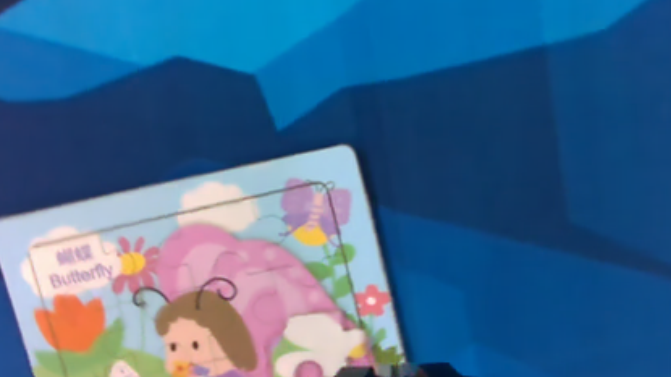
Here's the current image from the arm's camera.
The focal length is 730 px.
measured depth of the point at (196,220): 29.5 cm
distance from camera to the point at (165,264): 29.7 cm
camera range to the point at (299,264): 29.5 cm
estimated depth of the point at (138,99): 29.5 cm
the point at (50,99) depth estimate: 29.7 cm
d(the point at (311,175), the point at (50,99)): 10.5 cm
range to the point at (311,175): 29.0 cm
